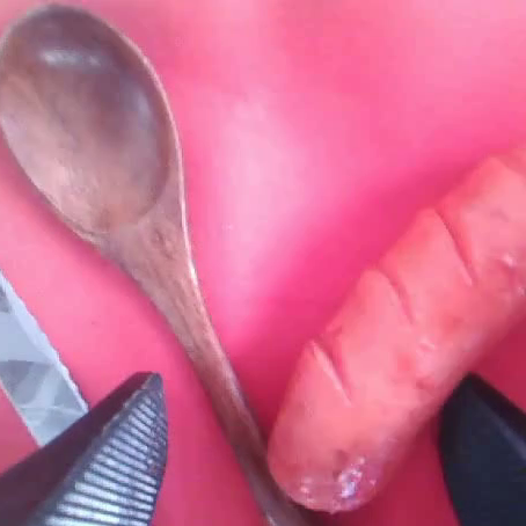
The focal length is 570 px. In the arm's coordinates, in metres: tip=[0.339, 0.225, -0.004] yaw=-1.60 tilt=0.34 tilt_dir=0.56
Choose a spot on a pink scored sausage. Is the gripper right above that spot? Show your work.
Pink scored sausage: pixel (467, 291)
Where the gripper would land: (300, 406)
Error right in the picture: about 0.031 m
Error up in the picture: about 0.027 m
Picture right, in the arm's axes = (cos(yaw), sin(yaw)) = (cos(-1.60), sin(-1.60)) = (-0.029, -1.000)
Picture up, in the arm's axes = (-sin(yaw), cos(yaw)) = (1.000, -0.029)
Move = error right * picture right + error up * picture up = 0.031 * (-0.029, -1.000) + 0.027 * (1.000, -0.029) = (0.026, -0.032) m
New position = tip + move = (0.339, 0.225) + (0.026, -0.032) = (0.365, 0.193) m
Distance to move = sqrt(0.026^2 + (-0.032)^2) = 0.041 m
Lined up (within 0.02 m)? 0.041 >= 0.02, so no
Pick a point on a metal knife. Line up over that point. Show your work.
Metal knife: pixel (4, 336)
Where the gripper would land: (300, 406)
Error right in the picture: about -0.076 m
Error up in the picture: about 0.008 m
Picture right, in the arm's axes = (cos(yaw), sin(yaw)) = (cos(-1.60), sin(-1.60)) = (-0.029, -1.000)
Picture up, in the arm's axes = (-sin(yaw), cos(yaw)) = (1.000, -0.029)
Move = error right * picture right + error up * picture up = -0.076 * (-0.029, -1.000) + 0.008 * (1.000, -0.029) = (0.010, 0.076) m
New position = tip + move = (0.339, 0.225) + (0.010, 0.076) = (0.349, 0.301) m
Distance to move = sqrt(0.010^2 + 0.076^2) = 0.077 m
Lined up before the move (within 0.02 m)? 0.077 >= 0.02, so no
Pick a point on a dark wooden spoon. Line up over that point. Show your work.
Dark wooden spoon: pixel (79, 116)
Where the gripper would land: (300, 406)
Error right in the picture: about -0.053 m
Error up in the picture: about 0.060 m
Picture right, in the arm's axes = (cos(yaw), sin(yaw)) = (cos(-1.60), sin(-1.60)) = (-0.029, -1.000)
Picture up, in the arm's axes = (-sin(yaw), cos(yaw)) = (1.000, -0.029)
Move = error right * picture right + error up * picture up = -0.053 * (-0.029, -1.000) + 0.060 * (1.000, -0.029) = (0.062, 0.051) m
New position = tip + move = (0.339, 0.225) + (0.062, 0.051) = (0.401, 0.276) m
Distance to move = sqrt(0.062^2 + 0.051^2) = 0.080 m
Lined up before the move (within 0.02 m)? 0.080 >= 0.02, so no
